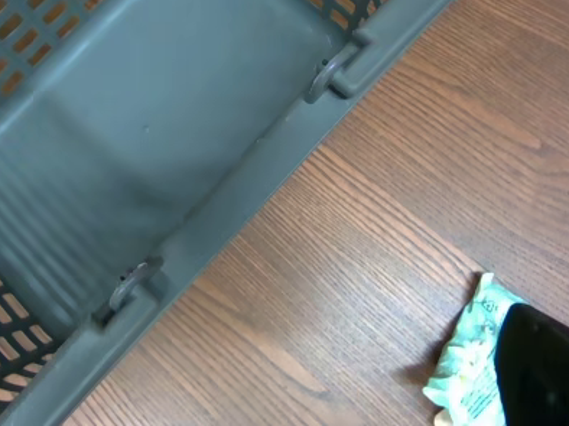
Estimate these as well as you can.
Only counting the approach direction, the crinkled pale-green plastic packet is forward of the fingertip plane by 17 centimeters.
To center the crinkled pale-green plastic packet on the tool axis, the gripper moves 18 centimeters to the right and 23 centimeters down.
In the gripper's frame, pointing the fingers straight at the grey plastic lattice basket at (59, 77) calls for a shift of 15 centimeters to the left and 5 centimeters down.
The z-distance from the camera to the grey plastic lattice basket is 45 centimeters.
